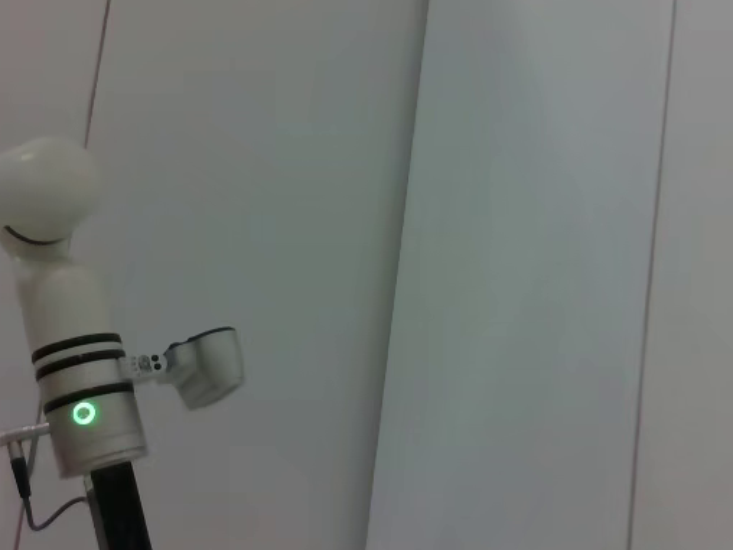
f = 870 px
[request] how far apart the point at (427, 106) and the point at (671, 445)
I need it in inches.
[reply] That's roughly 19.9 inches.
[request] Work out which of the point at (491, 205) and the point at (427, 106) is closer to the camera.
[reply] Closer: the point at (491, 205)
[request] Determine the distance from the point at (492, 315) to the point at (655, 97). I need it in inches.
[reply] I'd say 9.9 inches.
